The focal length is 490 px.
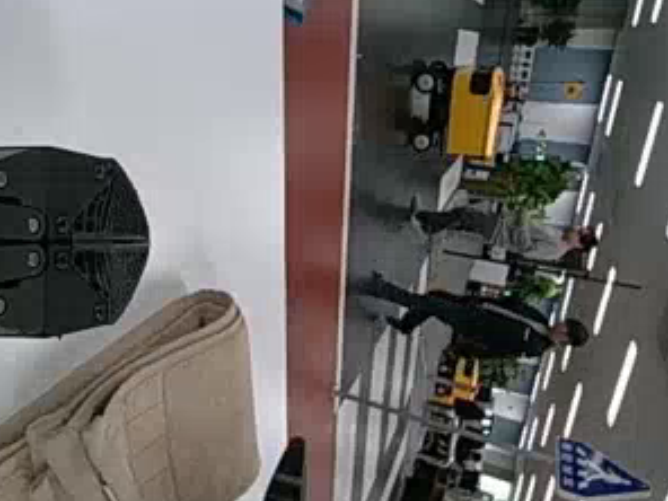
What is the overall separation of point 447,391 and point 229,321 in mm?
9752

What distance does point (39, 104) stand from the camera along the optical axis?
0.821 feet

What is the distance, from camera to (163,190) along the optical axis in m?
0.354

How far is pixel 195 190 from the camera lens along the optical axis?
1.275 feet

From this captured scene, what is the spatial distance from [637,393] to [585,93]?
399.15 inches

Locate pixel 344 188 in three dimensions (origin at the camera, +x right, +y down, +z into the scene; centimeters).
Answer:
(6.1, -40.1, 315.8)

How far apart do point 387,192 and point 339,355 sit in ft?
4.707

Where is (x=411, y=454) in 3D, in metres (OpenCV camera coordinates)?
(1.389, 3.676, 8.903)

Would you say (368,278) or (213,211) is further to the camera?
(368,278)

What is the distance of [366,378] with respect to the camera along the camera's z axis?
185.94 inches

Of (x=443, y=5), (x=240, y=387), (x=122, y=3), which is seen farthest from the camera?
(x=443, y=5)

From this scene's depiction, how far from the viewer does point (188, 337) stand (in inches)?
13.39

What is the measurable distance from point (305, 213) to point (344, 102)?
0.748 meters

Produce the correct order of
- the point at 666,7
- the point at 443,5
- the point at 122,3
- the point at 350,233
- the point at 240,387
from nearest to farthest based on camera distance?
1. the point at 122,3
2. the point at 240,387
3. the point at 350,233
4. the point at 443,5
5. the point at 666,7

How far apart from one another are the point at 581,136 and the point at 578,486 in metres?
12.876

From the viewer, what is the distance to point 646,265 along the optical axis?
21.460 feet

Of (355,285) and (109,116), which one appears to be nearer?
(109,116)

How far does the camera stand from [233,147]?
1.388ft

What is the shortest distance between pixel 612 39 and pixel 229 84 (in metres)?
15.328

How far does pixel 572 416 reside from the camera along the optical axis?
920.1 centimetres

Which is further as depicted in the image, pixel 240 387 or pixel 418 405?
pixel 418 405

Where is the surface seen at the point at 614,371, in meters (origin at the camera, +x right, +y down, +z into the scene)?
(3.957, 1.705, 7.070)

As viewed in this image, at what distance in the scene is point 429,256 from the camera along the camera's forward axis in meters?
7.041
